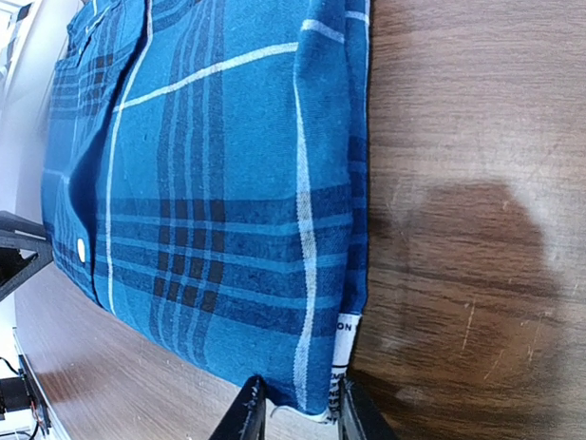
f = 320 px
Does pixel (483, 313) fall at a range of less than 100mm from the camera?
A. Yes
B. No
A. Yes
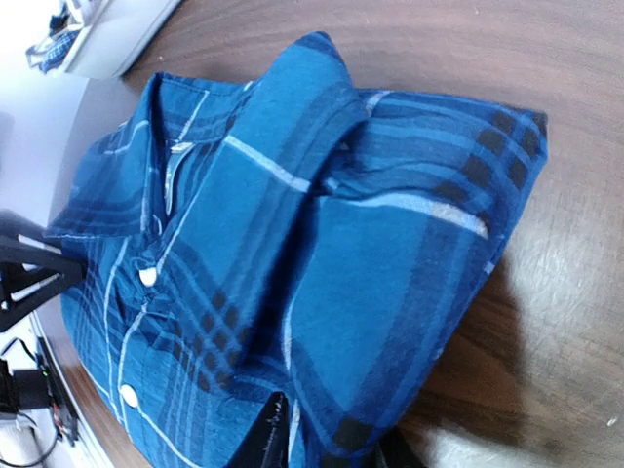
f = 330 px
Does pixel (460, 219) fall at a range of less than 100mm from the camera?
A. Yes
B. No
A. Yes
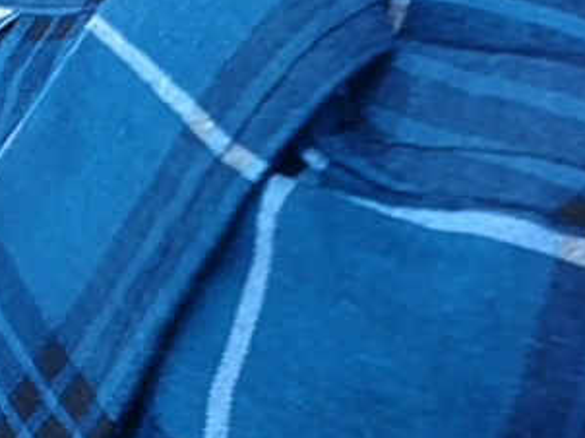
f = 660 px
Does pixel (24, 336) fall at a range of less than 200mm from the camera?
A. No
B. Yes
B. Yes
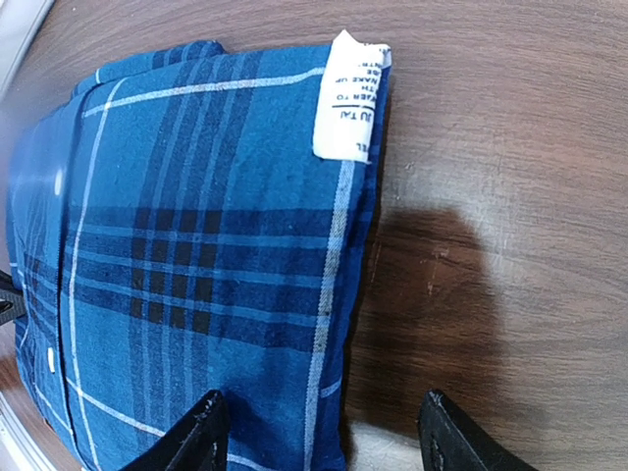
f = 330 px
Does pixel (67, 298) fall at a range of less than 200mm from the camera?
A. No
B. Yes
B. Yes
